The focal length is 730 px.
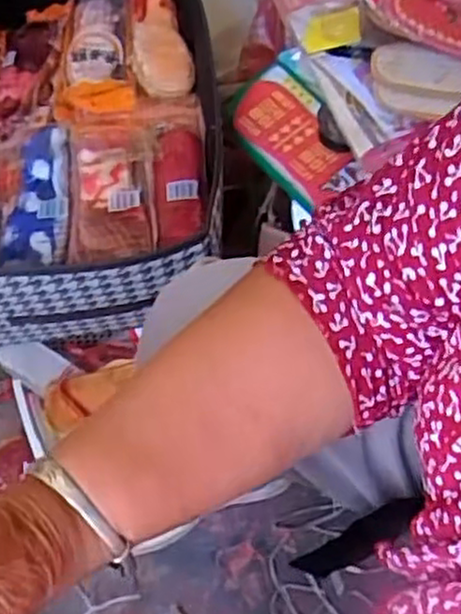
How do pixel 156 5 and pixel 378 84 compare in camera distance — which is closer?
pixel 378 84

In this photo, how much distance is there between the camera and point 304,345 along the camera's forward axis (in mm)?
351

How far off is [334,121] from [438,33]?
0.395 feet

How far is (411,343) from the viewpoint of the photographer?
35.7 cm

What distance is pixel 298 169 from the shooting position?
0.73 metres

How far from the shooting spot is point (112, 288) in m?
0.69

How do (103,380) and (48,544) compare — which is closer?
(48,544)

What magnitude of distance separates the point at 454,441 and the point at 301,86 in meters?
0.54

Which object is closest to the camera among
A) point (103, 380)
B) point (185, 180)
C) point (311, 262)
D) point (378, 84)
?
point (311, 262)

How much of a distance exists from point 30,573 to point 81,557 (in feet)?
0.09

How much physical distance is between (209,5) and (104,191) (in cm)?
54.6

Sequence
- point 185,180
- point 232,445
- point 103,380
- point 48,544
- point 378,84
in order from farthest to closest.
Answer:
point 103,380 > point 185,180 > point 378,84 > point 232,445 > point 48,544

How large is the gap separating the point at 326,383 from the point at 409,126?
389 mm

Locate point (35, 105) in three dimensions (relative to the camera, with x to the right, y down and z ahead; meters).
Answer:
(-0.229, -0.237, 0.834)

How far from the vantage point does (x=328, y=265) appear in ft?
1.20

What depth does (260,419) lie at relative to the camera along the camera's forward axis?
338mm

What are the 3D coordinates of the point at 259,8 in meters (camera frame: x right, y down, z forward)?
(0.038, -0.406, 0.983)

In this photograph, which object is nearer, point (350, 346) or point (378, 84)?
point (350, 346)

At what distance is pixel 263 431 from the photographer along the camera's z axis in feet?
1.12

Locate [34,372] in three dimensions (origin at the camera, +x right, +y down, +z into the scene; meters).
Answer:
(-0.224, 0.073, 0.824)

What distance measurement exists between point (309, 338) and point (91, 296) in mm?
383

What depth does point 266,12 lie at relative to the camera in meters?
0.97

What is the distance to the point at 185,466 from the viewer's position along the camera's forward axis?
318mm
